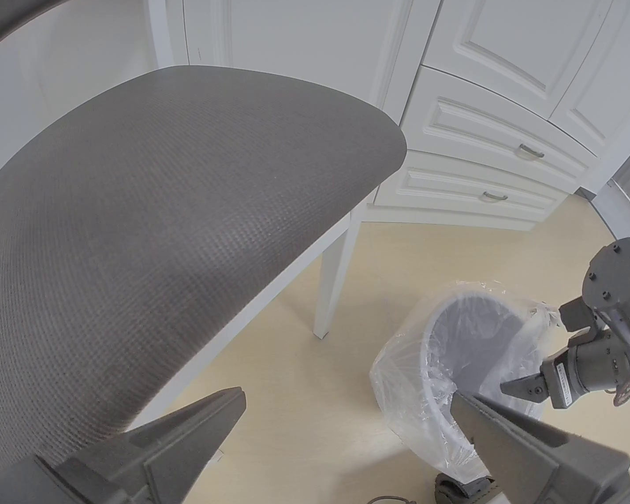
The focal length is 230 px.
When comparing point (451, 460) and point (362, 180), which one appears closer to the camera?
point (362, 180)

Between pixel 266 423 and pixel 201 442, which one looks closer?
pixel 201 442

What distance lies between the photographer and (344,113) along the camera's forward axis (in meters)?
0.135

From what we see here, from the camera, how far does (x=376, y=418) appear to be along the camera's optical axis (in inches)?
14.71

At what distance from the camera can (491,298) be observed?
29.2 cm

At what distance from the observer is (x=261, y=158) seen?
0.094 m

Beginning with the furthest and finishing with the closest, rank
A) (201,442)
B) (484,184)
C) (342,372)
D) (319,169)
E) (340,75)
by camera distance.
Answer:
(484,184) > (342,372) > (340,75) > (319,169) > (201,442)

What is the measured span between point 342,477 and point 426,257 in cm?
60.3

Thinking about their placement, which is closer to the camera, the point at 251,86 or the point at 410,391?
the point at 251,86

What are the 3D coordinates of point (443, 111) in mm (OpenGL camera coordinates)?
(258, 305, -399)

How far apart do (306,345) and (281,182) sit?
0.443m

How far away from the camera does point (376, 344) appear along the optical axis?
47.3cm

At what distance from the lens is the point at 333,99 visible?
0.151 metres

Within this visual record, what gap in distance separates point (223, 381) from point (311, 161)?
47.4 cm

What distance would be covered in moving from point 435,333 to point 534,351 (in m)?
0.178

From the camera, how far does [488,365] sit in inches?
11.55

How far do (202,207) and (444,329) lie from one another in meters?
0.330

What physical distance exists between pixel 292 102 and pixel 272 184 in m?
0.093

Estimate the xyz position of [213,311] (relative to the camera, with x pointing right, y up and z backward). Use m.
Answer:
(-0.032, -0.018, -0.066)

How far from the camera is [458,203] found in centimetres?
62.3

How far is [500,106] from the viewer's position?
14.35 inches

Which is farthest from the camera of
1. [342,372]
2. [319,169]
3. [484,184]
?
[484,184]

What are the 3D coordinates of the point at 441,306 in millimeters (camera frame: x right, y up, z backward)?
(174, -72, -277)
